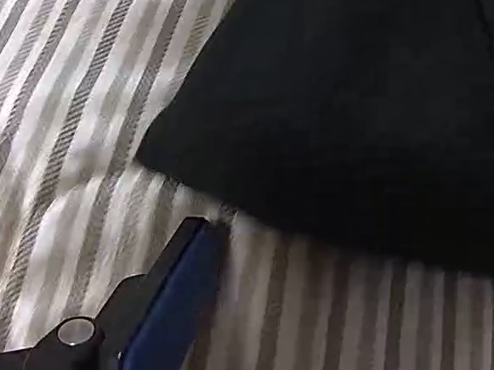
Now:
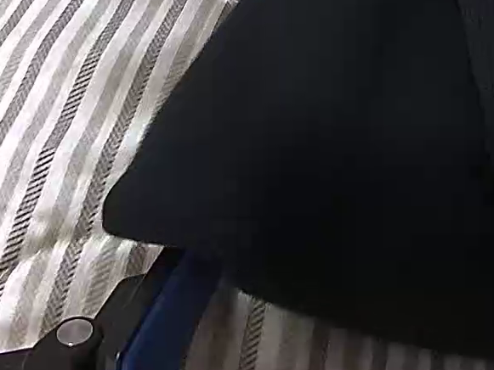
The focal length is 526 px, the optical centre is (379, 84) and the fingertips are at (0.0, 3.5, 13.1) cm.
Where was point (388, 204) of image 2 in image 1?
[405, 134]
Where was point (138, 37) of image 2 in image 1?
out of view
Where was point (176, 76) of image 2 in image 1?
[201, 25]
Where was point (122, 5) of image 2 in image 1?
out of view
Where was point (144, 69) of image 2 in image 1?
[170, 19]
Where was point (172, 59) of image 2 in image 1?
[196, 11]
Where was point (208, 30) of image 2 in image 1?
out of view
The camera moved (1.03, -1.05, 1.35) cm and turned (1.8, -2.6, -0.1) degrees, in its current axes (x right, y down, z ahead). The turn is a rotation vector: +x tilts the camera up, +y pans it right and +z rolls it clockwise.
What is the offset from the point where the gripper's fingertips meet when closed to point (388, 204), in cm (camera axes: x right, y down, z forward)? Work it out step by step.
Match in image 1: (405, 134)
Lens distortion: small
With the camera's turn undone = (405, 134) rotated by (-1.8, 2.6, 0.1) degrees = (429, 151)
Disparity in y = 151 - 204 = -53 px
Pixels from centre = 151 - 84 = 67 px
Depth = (focal length × move down - pixels from centre × move ahead) / disparity = (526 × (-1.05) - 67 × 1.35) / (-53) = (-552.3 - 90.45) / (-53) = -642.75 / (-53) = 12.1 cm
Right of the camera = (x - centre x) × depth / focal length = (388 - 379) × 12.1 / 526 = 0.2 cm
Down from the camera = (y - centre y) × depth / focal length = (204 - 84) × 12.1 / 526 = 2.8 cm
From the fingertips = (right, down, depth) - fingertips = (0.2, 2.8, 12.1) - (0.0, 3.5, 13.1) = (0.2, -0.7, -1.0) cm
Is that point where the fingertips would close? yes
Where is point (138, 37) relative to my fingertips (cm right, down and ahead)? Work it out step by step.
Match in image 1: out of view, so can't triangulate
Estimated depth ≈ 14.1 cm
Right of the camera ≈ -7.0 cm
Down from the camera ≈ -1.3 cm
From the fingertips = (right, down, depth) - fingertips = (-7.0, -1.3, 14.1) - (0.0, 3.5, 13.1) = (-7.0, -4.8, 1.0) cm
Is that point where the fingertips would close? no
